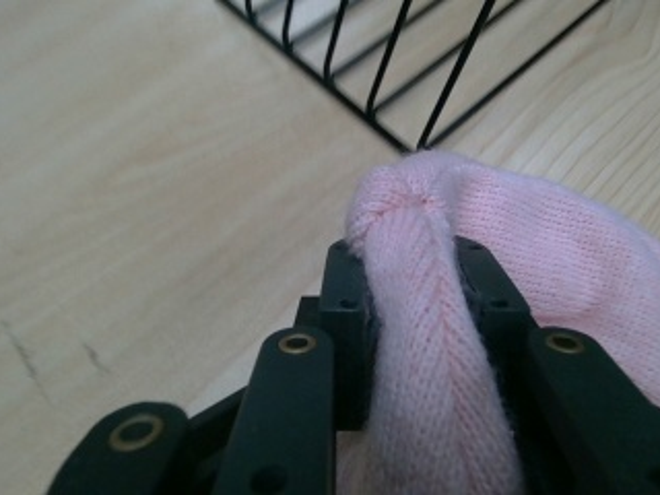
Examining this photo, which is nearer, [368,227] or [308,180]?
[368,227]

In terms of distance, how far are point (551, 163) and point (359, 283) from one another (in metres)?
0.148

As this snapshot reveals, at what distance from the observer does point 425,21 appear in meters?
0.234

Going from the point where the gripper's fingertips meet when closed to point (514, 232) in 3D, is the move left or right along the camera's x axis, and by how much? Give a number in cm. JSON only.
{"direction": "right", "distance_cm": 3.9}

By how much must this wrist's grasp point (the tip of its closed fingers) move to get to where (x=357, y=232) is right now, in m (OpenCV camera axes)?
(-0.011, -0.011, -0.009)

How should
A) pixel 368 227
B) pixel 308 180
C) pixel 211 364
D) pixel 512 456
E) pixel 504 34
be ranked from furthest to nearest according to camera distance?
pixel 504 34
pixel 308 180
pixel 211 364
pixel 368 227
pixel 512 456

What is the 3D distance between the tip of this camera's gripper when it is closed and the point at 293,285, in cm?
7.9

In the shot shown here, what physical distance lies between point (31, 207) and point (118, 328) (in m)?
0.077

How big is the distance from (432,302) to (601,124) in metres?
0.173

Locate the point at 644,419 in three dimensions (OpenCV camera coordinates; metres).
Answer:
(0.040, 0.022, 0.054)

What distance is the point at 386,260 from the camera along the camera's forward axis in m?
0.092

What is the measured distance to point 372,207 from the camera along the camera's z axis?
0.105 m

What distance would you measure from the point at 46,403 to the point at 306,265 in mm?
111

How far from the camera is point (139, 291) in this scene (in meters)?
0.190

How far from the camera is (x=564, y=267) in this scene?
0.133 meters

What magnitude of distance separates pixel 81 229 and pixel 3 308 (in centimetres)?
4.3

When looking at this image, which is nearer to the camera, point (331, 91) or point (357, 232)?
point (357, 232)

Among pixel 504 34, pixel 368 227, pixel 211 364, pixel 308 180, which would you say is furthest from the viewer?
pixel 504 34

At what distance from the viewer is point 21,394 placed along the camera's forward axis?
7.04 inches

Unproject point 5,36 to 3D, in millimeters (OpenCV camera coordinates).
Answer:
(-179, -117, 258)

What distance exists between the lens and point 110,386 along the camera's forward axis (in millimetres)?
176

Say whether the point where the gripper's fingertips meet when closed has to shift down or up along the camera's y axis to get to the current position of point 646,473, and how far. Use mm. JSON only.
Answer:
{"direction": "down", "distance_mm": 17}

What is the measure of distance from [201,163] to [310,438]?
0.179 meters

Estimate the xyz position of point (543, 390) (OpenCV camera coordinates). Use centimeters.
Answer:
(3.2, 2.1, 6.4)

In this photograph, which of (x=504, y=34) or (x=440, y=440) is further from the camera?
(x=504, y=34)

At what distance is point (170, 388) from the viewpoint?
17.4 cm

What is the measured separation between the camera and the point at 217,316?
183 millimetres
